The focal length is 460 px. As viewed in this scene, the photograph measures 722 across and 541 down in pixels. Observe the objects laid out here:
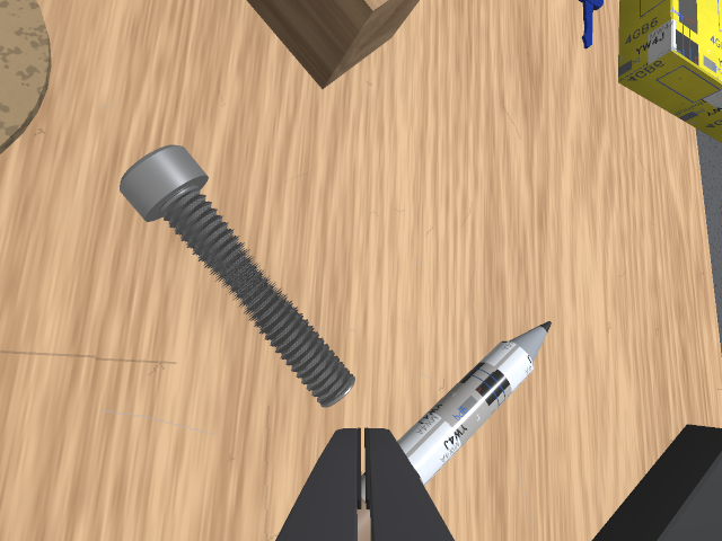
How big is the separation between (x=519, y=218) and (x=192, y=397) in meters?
0.171

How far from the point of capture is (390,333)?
18.9 cm

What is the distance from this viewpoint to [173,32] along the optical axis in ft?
0.566

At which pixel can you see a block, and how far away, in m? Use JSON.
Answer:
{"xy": [675, 494], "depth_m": 0.213}

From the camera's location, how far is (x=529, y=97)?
0.815 ft

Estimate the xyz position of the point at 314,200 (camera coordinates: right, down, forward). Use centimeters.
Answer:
(-1.9, -2.9, 18.5)

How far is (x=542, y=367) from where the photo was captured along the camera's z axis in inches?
8.62

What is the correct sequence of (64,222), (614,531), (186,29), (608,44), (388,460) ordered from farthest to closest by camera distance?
(608,44) > (614,531) > (186,29) > (64,222) > (388,460)

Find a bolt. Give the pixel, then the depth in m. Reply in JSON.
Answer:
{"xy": [204, 231], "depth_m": 0.146}

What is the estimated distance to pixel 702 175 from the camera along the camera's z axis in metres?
0.306

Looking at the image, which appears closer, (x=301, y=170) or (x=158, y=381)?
(x=158, y=381)

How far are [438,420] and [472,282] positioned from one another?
67mm

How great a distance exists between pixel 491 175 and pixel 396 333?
0.316 ft

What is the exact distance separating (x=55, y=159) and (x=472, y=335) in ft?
0.567

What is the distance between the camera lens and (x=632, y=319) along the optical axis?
25.2cm

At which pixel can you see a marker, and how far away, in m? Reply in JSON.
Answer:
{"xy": [464, 410], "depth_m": 0.176}

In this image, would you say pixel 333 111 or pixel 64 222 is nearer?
pixel 64 222

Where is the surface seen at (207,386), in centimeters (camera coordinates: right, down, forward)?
(-5.3, 4.0, 15.6)

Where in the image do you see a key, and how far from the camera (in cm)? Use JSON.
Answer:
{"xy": [589, 19], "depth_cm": 27.9}

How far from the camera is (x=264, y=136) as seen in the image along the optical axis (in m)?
0.180

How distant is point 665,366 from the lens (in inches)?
10.09
